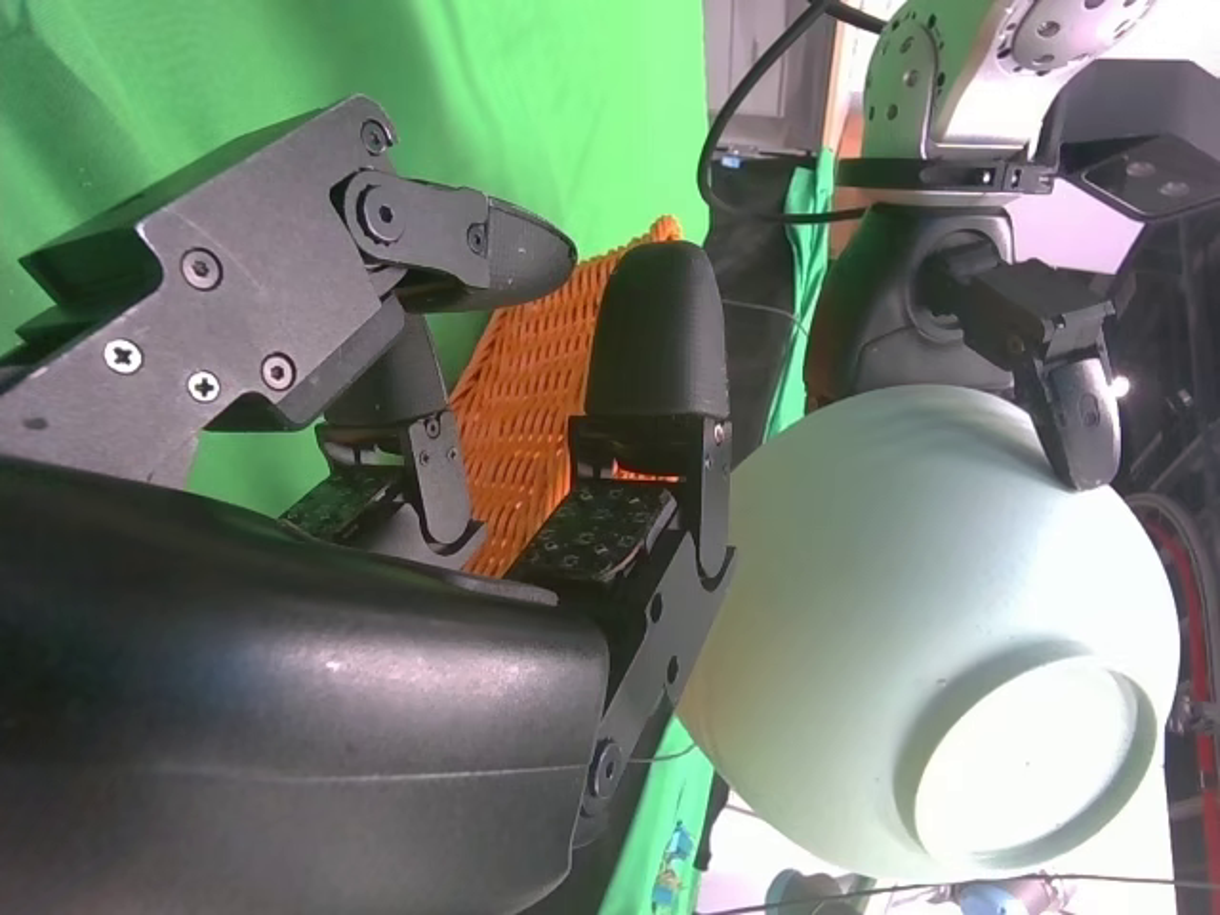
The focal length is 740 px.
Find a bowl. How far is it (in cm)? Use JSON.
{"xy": [935, 650], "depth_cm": 21.2}
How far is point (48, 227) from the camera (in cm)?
16.4
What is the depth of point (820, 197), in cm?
124.3
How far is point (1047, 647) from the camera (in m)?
0.21
